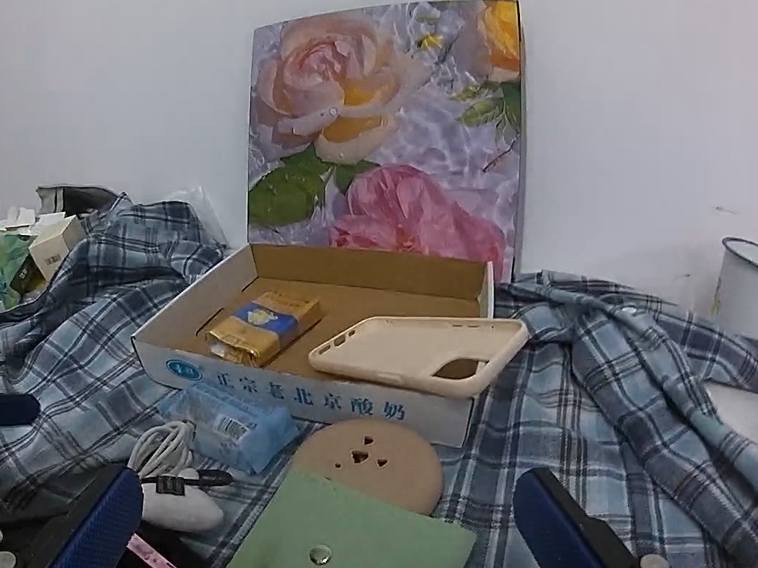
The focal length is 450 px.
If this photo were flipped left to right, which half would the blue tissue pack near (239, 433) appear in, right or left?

right

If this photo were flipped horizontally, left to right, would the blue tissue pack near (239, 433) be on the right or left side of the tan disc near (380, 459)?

right

